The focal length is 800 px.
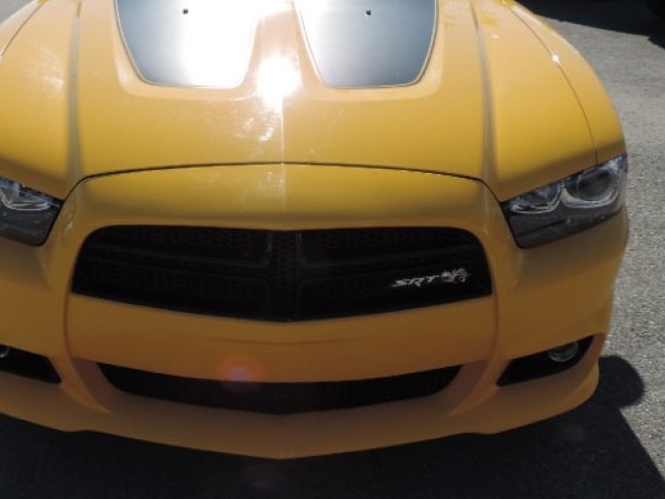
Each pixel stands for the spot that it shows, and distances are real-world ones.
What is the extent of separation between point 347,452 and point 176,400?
0.49 m

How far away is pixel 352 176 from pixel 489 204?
0.34 m

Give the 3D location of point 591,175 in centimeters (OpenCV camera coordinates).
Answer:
(68, -20, 216)

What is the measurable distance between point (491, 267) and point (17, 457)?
1476 millimetres

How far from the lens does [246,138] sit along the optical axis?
1.94 metres

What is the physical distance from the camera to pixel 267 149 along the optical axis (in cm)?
192

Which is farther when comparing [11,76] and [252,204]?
[11,76]

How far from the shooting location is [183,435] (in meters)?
2.01

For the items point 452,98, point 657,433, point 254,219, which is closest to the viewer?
point 254,219

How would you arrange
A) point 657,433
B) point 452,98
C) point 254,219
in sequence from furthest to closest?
point 657,433, point 452,98, point 254,219

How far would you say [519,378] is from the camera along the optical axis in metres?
2.19

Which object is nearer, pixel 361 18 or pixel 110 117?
pixel 110 117

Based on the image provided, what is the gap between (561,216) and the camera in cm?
209

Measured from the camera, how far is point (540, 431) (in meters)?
2.58

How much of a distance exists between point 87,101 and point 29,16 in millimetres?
885

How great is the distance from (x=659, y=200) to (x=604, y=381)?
1.78 meters

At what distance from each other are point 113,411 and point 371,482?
2.55ft

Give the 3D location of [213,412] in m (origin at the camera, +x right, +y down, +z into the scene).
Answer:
(-0.30, 0.41, 2.04)

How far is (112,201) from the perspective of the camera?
6.03 ft

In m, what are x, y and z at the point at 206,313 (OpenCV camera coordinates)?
(-0.30, 0.15, 1.88)

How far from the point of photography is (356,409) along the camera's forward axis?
6.84 feet

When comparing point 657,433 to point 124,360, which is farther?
point 657,433

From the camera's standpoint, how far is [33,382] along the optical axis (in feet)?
6.77
